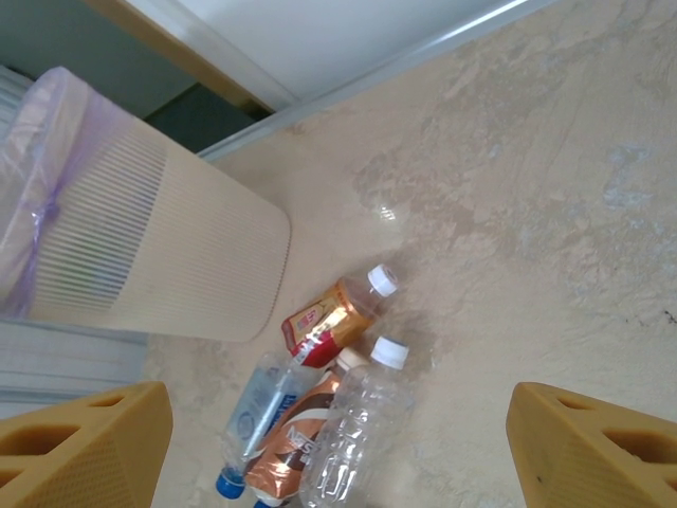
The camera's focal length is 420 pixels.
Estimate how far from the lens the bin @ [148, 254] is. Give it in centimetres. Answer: 41.0 cm
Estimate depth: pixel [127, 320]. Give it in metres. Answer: 0.427 m
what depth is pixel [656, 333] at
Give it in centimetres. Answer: 28.8 cm
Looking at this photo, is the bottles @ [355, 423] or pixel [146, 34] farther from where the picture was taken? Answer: pixel [146, 34]
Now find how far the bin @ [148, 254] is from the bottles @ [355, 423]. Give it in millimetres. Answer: 255 mm
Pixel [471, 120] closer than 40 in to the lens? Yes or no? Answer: yes
